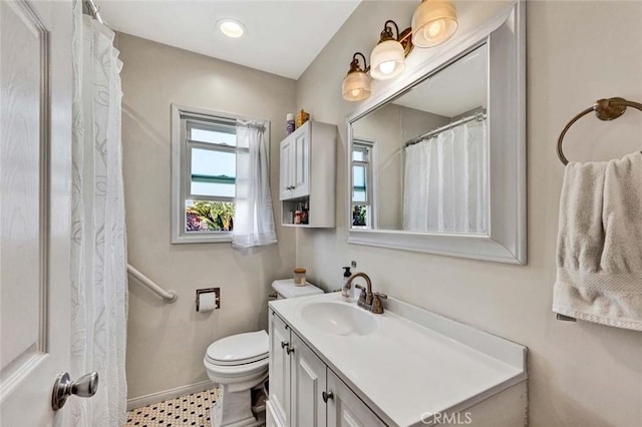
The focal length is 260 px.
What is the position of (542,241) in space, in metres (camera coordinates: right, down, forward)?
(0.64, 0.08, 0.76)

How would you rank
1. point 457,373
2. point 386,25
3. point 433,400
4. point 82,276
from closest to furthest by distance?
point 433,400 → point 457,373 → point 82,276 → point 386,25

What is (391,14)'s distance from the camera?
1303 millimetres

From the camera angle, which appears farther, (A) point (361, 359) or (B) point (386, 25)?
(B) point (386, 25)

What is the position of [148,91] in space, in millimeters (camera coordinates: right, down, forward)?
(-1237, -876, 1897)

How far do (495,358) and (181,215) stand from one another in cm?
204

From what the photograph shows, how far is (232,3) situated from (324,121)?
0.87 m

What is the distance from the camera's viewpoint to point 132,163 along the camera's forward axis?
1.85 metres

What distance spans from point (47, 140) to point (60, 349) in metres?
0.44

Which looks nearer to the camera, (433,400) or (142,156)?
(433,400)

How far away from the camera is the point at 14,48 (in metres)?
0.43

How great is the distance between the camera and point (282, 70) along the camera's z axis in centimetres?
226

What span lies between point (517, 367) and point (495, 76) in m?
0.91

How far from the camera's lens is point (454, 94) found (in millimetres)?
1021

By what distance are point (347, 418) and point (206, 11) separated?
2.17 metres

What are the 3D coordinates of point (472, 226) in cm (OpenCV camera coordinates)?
(54, 4, 94)

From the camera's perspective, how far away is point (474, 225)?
0.93m

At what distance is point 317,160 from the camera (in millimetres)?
1722

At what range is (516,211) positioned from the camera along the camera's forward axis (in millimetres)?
807

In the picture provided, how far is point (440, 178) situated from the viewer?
108 centimetres

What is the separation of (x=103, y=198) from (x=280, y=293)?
4.02ft

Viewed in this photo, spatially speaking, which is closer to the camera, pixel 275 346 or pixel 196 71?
pixel 275 346

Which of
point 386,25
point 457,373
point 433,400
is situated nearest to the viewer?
point 433,400
